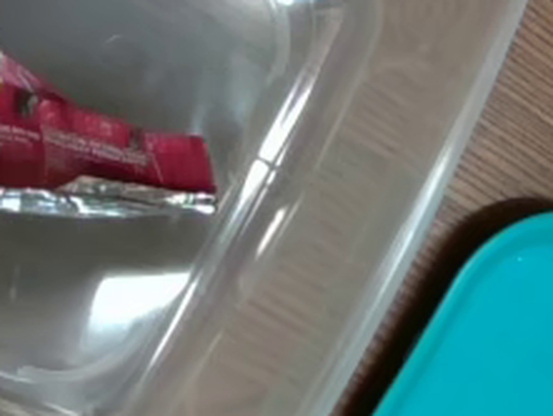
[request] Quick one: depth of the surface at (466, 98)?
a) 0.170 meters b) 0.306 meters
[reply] a
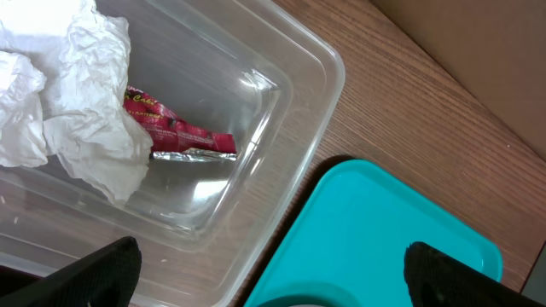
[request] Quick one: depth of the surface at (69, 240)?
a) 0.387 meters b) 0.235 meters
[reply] b
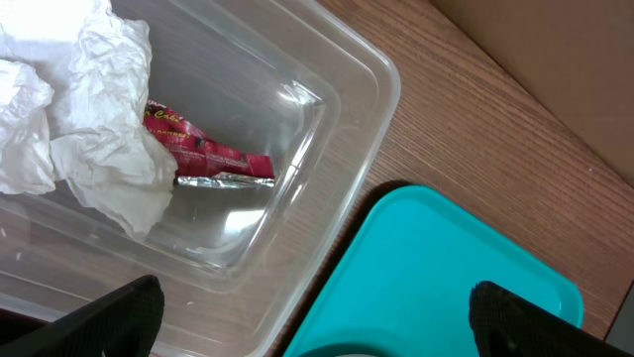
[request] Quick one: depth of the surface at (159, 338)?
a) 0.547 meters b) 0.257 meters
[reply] b
